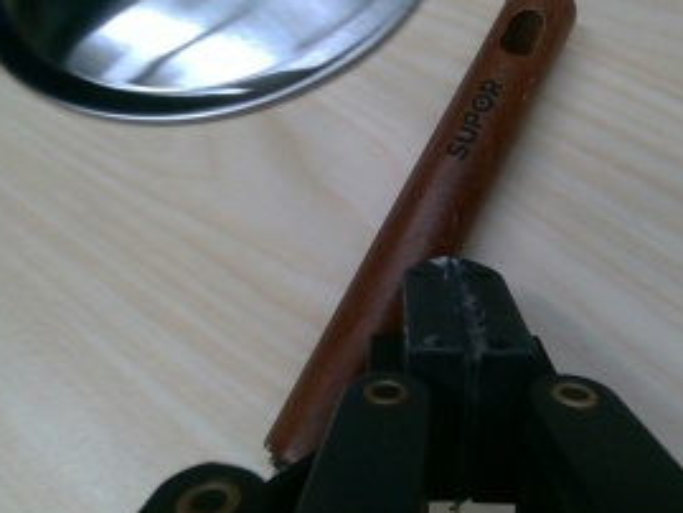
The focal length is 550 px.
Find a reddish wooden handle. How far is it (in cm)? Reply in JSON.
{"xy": [478, 148], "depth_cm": 11.8}
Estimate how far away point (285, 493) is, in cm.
6.1
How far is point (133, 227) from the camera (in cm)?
13.5
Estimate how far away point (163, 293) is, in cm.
12.8
